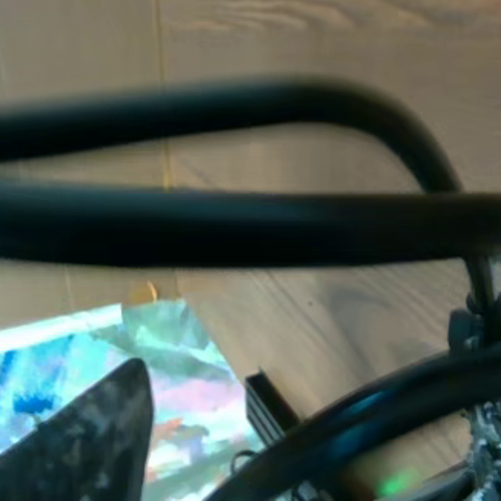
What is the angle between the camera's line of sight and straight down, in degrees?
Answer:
69°
